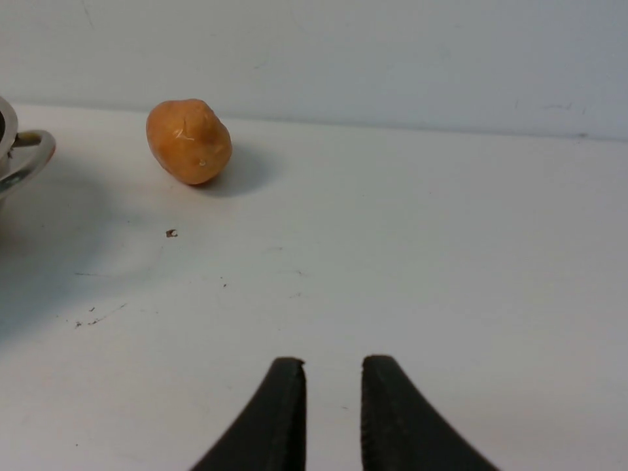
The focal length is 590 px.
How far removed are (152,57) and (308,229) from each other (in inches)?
10.66

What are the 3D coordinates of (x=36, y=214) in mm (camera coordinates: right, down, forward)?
(-208, -15, 448)

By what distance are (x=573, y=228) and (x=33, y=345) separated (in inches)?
14.65

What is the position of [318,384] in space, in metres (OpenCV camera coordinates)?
(0.002, 0.080, 0.314)

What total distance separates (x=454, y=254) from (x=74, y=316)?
0.820 feet

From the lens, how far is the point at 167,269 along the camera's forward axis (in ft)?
1.29

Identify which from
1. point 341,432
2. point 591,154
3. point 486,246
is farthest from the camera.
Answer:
point 591,154

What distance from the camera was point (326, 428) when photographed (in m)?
0.29

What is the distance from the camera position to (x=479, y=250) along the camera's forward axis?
1.363ft

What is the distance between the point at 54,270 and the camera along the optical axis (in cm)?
39.1

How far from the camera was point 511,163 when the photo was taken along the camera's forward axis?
20.63 inches

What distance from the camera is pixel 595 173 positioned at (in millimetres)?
510

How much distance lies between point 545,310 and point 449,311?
5.9 cm

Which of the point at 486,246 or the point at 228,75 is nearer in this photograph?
the point at 486,246

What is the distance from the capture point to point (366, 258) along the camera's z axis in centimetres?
40.6

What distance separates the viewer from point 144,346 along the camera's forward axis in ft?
1.10

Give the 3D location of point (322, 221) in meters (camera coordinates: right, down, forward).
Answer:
(0.006, -0.011, 0.444)

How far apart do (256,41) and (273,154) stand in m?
0.11

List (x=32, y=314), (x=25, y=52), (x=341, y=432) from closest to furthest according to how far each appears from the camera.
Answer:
(x=341, y=432)
(x=32, y=314)
(x=25, y=52)

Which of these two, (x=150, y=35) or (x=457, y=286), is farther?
(x=150, y=35)

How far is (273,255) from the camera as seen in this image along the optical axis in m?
0.41

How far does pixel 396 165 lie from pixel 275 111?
149 millimetres

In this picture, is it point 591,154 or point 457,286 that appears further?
point 591,154
